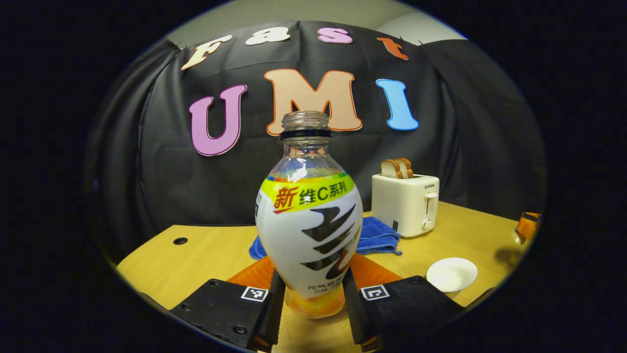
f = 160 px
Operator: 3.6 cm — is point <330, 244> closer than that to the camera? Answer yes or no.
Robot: no
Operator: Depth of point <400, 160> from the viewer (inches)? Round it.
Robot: It's about 16 in away.
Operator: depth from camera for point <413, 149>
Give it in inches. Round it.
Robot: It's about 23 in away.
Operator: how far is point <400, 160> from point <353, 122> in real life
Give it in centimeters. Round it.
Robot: The distance is about 27 cm.
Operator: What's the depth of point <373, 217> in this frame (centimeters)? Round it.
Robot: Somewhere near 43 cm.
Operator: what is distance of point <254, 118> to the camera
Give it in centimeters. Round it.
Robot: Close to 52 cm.
